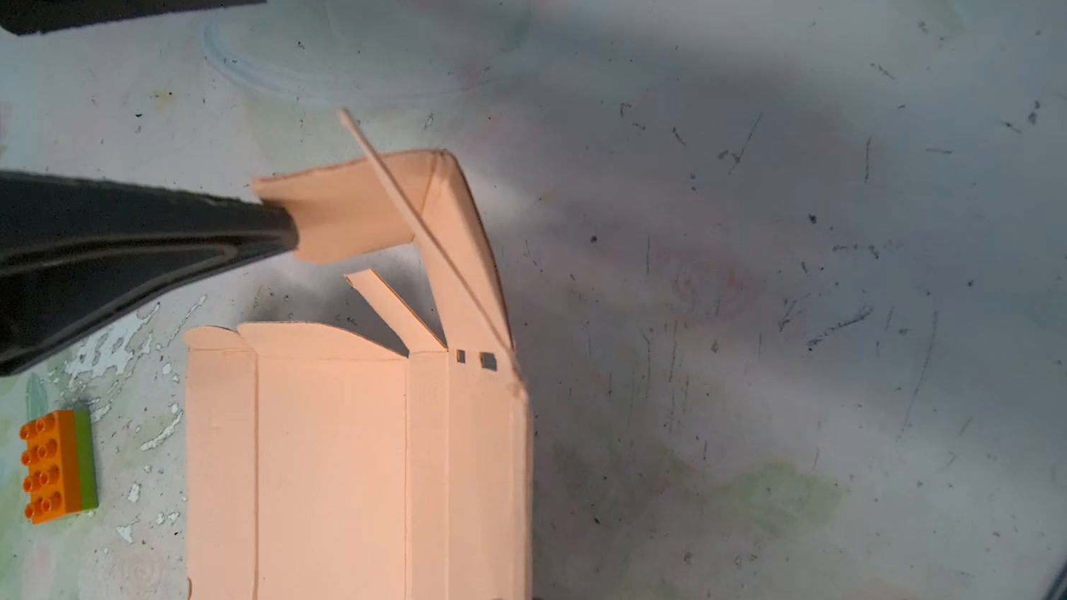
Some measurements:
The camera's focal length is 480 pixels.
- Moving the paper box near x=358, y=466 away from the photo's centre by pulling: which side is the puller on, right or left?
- left
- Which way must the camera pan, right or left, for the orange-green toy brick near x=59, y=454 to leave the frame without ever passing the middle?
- right
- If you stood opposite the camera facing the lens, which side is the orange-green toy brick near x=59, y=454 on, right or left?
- right
